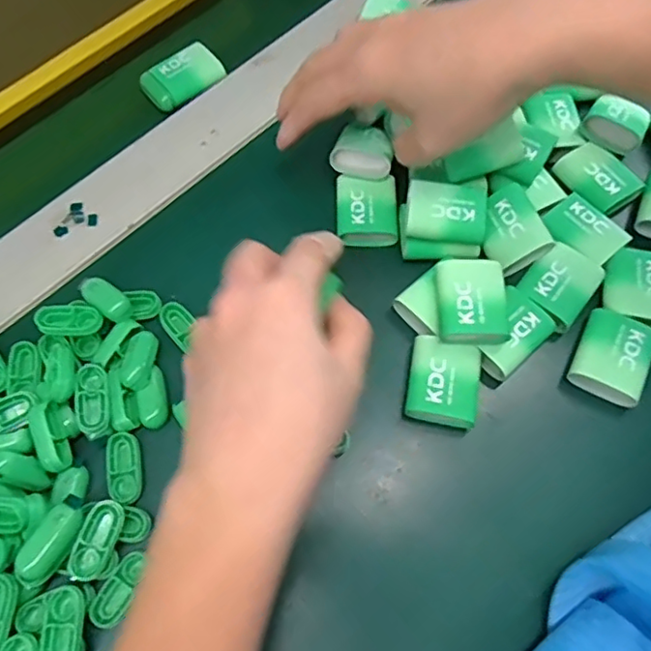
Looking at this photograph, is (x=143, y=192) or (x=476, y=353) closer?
(x=476, y=353)

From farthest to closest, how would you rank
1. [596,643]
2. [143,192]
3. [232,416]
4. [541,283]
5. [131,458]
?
[143,192]
[541,283]
[131,458]
[596,643]
[232,416]

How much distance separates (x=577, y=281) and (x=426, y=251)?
8.1cm

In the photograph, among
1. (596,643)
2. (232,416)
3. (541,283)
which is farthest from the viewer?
(541,283)

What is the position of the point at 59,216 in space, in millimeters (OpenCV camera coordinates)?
(-161, -66, 350)

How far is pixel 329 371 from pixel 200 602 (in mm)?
92

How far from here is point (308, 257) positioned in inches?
10.17

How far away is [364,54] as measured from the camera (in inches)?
10.81

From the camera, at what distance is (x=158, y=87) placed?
38.3 cm

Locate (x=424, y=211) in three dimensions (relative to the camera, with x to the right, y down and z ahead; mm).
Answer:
(53, -62, 323)

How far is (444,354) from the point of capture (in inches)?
12.06

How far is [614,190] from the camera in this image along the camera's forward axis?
34.8 cm

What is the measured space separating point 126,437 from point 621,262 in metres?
0.280

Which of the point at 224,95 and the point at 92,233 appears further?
the point at 224,95

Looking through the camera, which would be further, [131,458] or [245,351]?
[131,458]

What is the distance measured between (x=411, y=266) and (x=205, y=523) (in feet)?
0.640

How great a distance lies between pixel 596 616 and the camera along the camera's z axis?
0.250 metres

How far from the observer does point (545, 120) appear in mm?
368

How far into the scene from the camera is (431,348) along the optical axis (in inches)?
12.15

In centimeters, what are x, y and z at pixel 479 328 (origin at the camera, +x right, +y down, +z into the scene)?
(7.6, 0.1, 29.7)

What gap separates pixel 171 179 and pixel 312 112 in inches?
4.35

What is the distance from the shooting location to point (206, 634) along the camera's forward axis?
0.194 meters

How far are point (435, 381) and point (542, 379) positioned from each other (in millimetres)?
67
